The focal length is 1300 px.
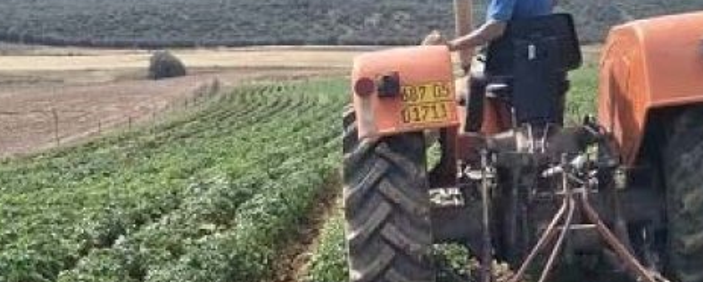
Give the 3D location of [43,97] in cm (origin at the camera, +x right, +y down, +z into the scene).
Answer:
(-1419, -200, 5942)

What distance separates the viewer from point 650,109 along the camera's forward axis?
8.97 meters

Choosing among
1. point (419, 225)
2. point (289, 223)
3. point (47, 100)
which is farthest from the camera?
point (47, 100)

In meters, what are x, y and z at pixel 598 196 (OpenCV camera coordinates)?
(1.69, 0.38, 9.02)

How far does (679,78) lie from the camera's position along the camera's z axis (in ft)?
27.7

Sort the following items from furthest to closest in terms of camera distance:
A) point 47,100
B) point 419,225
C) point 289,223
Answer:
point 47,100, point 289,223, point 419,225

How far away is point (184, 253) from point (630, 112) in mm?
5766

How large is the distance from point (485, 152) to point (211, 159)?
17.7m

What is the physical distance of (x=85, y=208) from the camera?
1785 cm

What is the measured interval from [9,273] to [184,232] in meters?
2.58

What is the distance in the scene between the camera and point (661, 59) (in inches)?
333

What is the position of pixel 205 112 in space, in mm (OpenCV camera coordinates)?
(-5229, -1009, 46602)

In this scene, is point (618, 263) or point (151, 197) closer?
point (618, 263)

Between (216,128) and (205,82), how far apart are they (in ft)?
92.3

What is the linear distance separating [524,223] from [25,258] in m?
6.35

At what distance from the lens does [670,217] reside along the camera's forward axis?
8.77 meters

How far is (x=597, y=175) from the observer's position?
9.12 meters

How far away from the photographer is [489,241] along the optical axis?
8.61 metres

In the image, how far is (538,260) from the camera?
9.90 meters

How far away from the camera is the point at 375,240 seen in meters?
8.31

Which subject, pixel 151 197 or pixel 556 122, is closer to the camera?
pixel 556 122

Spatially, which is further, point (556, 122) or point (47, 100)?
point (47, 100)

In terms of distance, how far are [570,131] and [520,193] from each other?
2.02 ft
